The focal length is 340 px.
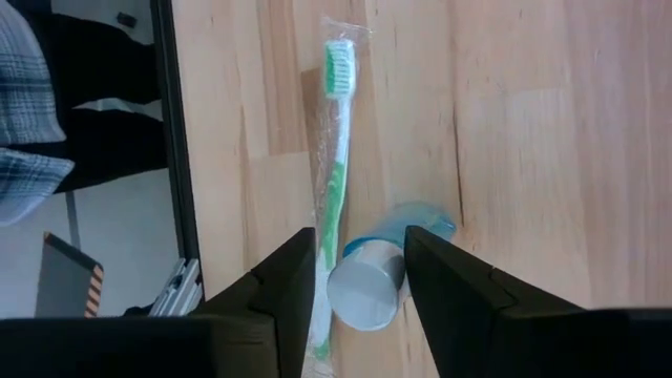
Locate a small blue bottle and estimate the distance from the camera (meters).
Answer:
(375, 275), 0.101 meters

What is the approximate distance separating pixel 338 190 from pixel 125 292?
1826mm

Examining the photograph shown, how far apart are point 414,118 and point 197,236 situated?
0.17m

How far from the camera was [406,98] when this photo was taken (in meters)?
0.18

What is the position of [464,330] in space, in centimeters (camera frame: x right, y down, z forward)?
(2.8, 3.1, 7.4)

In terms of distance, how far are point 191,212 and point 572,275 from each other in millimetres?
231

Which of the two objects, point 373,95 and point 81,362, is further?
point 373,95

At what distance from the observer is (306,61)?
0.20 meters

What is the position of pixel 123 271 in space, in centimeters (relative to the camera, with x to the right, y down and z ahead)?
(-100.7, 40.3, 162.7)

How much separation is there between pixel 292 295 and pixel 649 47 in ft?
0.56

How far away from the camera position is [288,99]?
20.7 centimetres

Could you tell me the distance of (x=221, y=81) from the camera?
226 mm

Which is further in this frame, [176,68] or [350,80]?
[176,68]

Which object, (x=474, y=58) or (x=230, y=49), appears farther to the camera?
(x=230, y=49)

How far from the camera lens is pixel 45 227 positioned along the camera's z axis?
1.88m

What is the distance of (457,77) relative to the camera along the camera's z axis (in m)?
0.17

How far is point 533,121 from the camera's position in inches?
6.11

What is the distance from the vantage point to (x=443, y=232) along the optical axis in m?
0.17
